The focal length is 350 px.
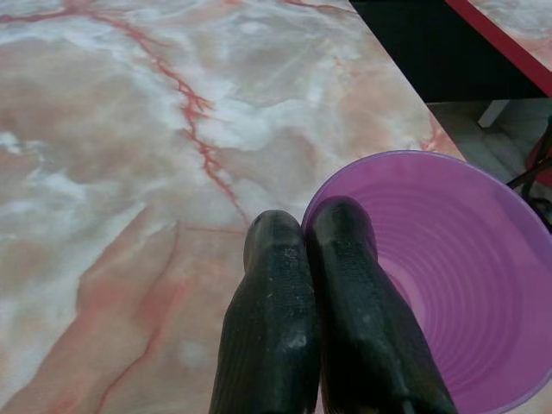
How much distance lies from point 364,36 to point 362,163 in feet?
0.922

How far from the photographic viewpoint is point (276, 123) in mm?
252

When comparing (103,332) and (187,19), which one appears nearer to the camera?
(103,332)

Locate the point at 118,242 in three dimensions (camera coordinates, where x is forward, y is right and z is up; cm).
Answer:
(18.5, -8.5, -1.9)

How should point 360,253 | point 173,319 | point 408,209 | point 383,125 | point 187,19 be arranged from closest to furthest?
point 360,253 → point 408,209 → point 173,319 → point 383,125 → point 187,19

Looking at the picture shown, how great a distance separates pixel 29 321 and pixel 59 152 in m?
0.111

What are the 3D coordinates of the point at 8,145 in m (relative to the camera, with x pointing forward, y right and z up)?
(0.222, -0.173, 0.040)

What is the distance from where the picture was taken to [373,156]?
0.117 meters

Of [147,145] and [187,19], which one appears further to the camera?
[187,19]

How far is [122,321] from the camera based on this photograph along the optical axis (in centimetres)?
16.1

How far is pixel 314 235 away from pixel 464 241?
0.072 meters

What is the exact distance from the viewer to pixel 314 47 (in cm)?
32.2

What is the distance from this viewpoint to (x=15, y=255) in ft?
0.580

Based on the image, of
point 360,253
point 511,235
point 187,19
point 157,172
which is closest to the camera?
point 360,253

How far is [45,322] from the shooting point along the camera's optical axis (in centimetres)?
15.8

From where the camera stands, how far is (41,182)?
0.675ft

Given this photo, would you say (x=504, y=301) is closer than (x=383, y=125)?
Yes

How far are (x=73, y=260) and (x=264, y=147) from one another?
0.429 feet

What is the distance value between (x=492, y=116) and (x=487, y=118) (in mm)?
18

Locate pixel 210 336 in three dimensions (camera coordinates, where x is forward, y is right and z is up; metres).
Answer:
(0.160, -0.031, -0.059)

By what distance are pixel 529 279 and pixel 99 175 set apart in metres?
0.218

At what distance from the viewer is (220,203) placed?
205mm

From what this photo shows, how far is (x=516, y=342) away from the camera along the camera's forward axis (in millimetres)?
103
